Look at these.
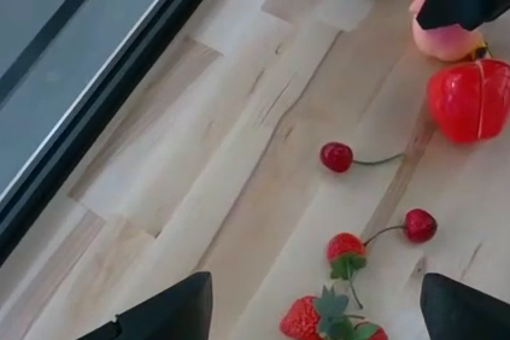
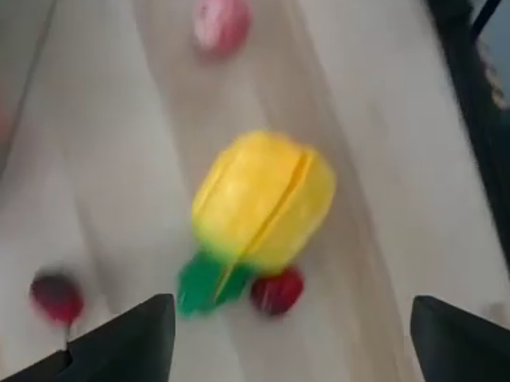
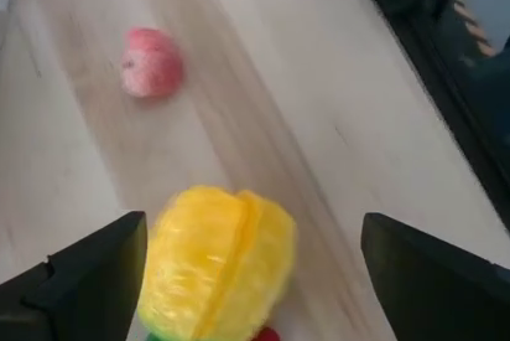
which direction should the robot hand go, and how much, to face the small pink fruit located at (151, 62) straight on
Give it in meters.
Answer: Left by 0.037 m / up by 0.037 m.
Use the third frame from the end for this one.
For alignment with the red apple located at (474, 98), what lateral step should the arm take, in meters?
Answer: Right by 0.118 m.
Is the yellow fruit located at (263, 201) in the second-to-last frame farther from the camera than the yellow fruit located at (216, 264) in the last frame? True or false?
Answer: True.
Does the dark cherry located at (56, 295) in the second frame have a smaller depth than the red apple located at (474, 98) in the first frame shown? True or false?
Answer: True.
